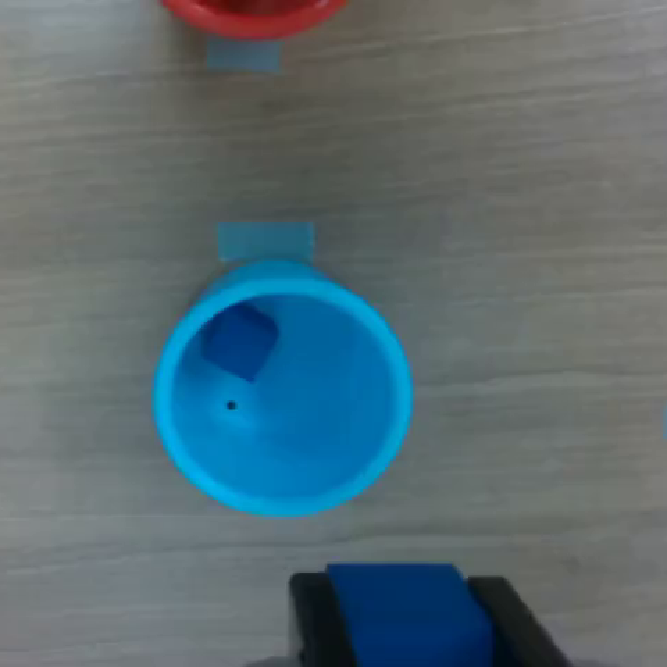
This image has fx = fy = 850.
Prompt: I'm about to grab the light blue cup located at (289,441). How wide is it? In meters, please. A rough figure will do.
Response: 0.10 m

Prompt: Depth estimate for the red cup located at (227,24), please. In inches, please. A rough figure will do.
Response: 11 in

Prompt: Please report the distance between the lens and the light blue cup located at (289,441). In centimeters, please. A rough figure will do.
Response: 39 cm

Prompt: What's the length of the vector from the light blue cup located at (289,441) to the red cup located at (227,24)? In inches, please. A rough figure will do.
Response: 7 in

